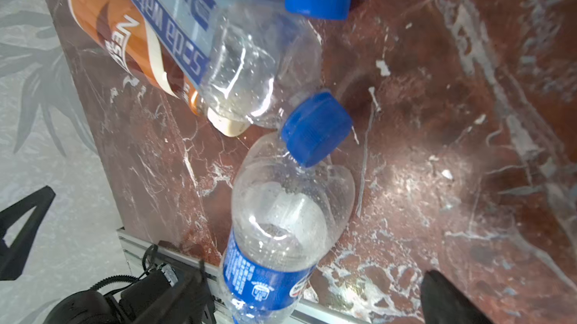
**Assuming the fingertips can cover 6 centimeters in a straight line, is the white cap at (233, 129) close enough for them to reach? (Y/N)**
N

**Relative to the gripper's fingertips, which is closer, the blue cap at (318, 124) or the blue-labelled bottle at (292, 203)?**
the blue-labelled bottle

